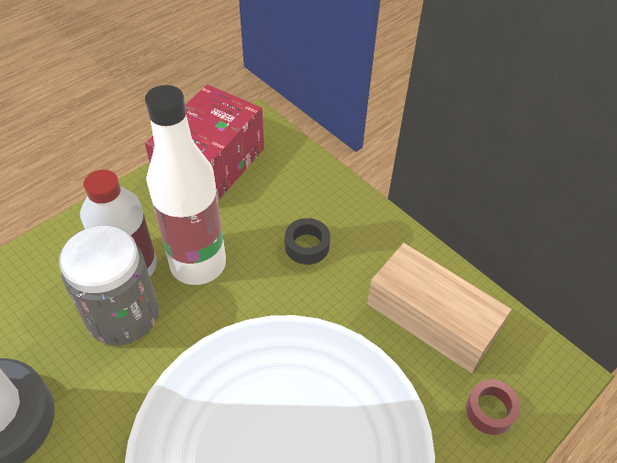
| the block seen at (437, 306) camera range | 62.7 centimetres |
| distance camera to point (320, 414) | 60.4 centimetres |
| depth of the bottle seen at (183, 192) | 57.8 centimetres |
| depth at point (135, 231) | 63.5 centimetres |
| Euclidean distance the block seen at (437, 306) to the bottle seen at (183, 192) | 26.3 centimetres |
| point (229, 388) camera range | 61.7 centimetres |
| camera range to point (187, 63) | 228.9 centimetres |
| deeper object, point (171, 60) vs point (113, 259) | point (171, 60) |
